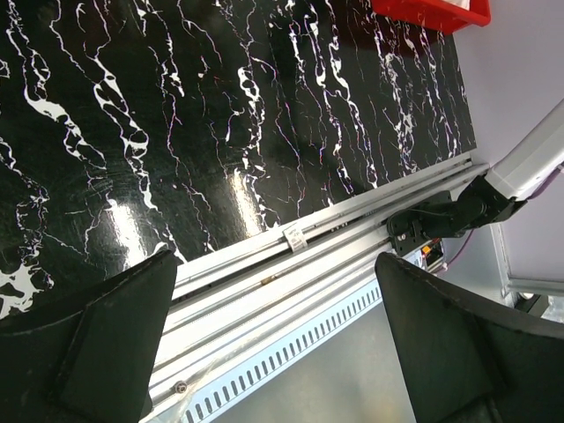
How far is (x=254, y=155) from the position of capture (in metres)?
0.426

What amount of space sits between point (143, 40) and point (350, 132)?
0.310 m

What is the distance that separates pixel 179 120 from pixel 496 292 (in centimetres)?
78.1

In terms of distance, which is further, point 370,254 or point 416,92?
point 416,92

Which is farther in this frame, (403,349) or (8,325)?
(403,349)

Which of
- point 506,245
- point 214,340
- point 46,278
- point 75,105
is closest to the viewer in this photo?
point 46,278

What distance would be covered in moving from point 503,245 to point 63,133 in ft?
2.935

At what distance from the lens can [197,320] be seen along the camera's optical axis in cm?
37.0

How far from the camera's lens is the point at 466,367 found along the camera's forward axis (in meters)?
0.080

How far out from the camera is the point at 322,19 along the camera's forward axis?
0.512 metres

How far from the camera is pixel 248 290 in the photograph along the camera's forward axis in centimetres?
41.0

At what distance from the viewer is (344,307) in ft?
1.628

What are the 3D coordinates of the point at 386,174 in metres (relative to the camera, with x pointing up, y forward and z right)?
(0.067, 0.575, 0.173)

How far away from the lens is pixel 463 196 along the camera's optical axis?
53.1 cm

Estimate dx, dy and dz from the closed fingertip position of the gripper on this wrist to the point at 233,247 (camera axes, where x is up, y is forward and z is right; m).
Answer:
(-0.019, 0.253, -0.057)

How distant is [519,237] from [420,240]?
36.5 cm

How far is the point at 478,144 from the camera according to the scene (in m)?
0.788

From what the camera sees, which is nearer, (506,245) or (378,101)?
(378,101)

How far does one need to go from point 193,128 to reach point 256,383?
305mm

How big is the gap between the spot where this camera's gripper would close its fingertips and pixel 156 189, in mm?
246

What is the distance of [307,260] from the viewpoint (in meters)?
0.469

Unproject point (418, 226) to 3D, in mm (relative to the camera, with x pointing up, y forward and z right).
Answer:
(-19, 592, 233)

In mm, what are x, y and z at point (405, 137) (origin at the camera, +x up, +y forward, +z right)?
(140, 616, 221)

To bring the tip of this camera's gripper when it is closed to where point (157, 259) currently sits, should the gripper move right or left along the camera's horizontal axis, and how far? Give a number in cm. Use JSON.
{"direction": "left", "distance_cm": 4.6}

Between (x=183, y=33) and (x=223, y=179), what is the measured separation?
0.168m

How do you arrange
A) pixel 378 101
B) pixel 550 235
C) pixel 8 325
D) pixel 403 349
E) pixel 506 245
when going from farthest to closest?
pixel 506 245
pixel 550 235
pixel 378 101
pixel 403 349
pixel 8 325

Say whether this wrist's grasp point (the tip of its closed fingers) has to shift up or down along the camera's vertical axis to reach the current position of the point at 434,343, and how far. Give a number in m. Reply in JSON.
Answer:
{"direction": "down", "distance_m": 0.017}
